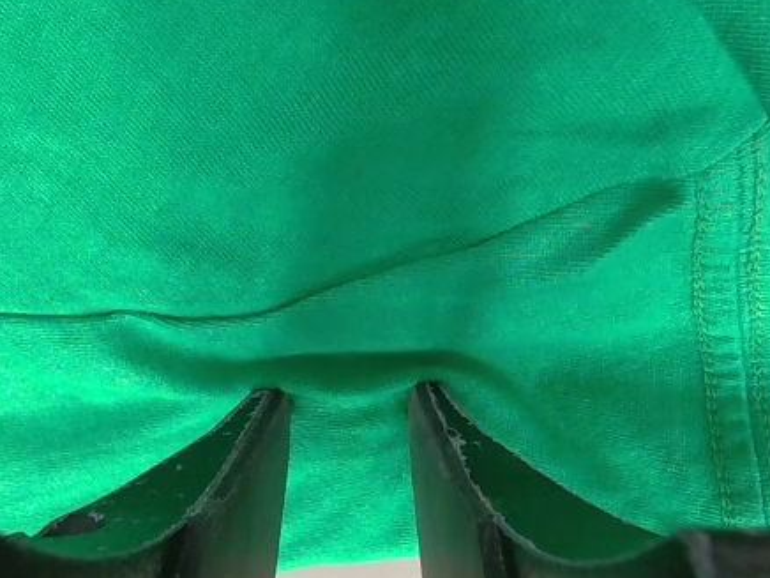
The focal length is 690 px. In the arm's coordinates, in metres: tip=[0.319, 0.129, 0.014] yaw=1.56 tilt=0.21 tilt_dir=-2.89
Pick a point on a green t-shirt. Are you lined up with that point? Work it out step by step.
Green t-shirt: at (166, 138)
Spot straight below the gripper: (348, 387)
Error right in the picture ≈ -0.028 m
Error up in the picture ≈ 0.061 m
Picture right, in the arm's axes = (cos(yaw), sin(yaw)) = (cos(1.56), sin(1.56)) = (0.011, 1.000)
Picture up, in the arm's axes = (-sin(yaw), cos(yaw)) = (-1.000, 0.011)
Move = error right * picture right + error up * picture up = -0.028 * (0.011, 1.000) + 0.061 * (-1.000, 0.011) = (-0.061, -0.027) m
New position = tip + move = (0.319, 0.129) + (-0.061, -0.027) = (0.258, 0.102) m
Length of the move = sqrt((-0.061)^2 + (-0.027)^2) = 0.067 m
Lined up (within 0.02 m)? 0.067 >= 0.02, so no
